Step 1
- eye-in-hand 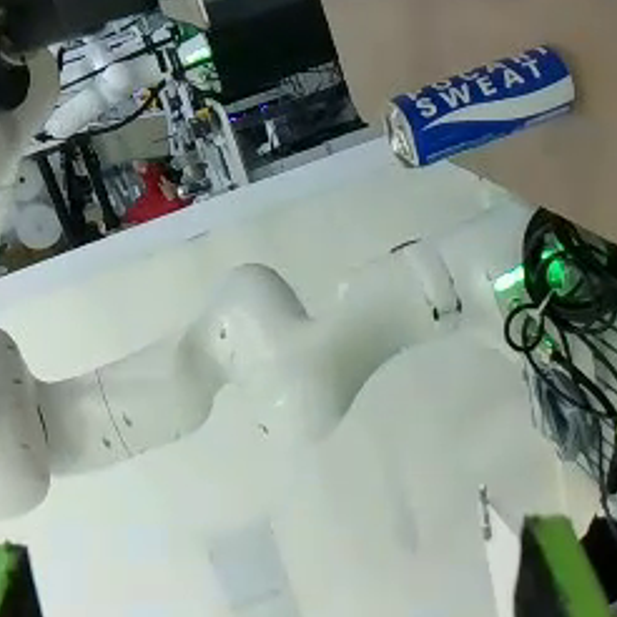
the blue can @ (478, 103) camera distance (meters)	0.599
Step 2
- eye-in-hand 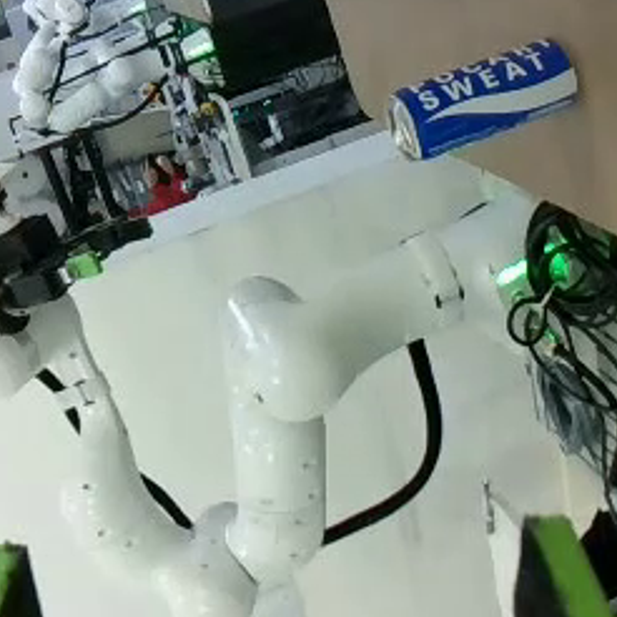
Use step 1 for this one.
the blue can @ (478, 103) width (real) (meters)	0.051
